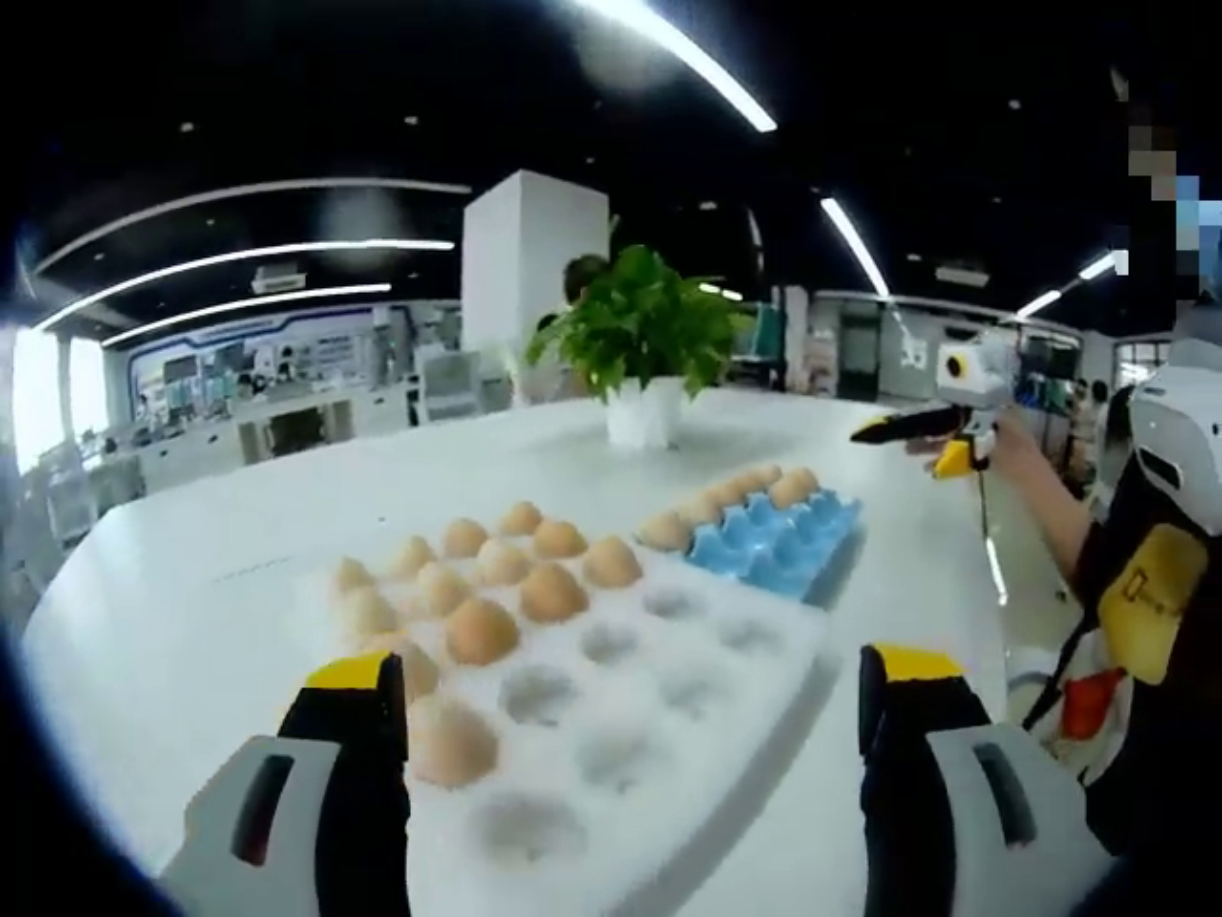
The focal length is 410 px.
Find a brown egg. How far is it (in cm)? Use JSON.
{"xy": [554, 597], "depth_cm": 22.2}
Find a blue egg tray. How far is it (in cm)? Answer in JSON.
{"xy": [774, 549], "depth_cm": 29.9}
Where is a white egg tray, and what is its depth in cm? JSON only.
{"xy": [634, 715], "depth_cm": 15.5}
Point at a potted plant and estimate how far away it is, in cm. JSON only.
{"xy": [646, 339], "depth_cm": 60.8}
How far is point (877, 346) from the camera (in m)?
4.852
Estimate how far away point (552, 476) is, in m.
0.580
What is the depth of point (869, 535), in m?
0.375
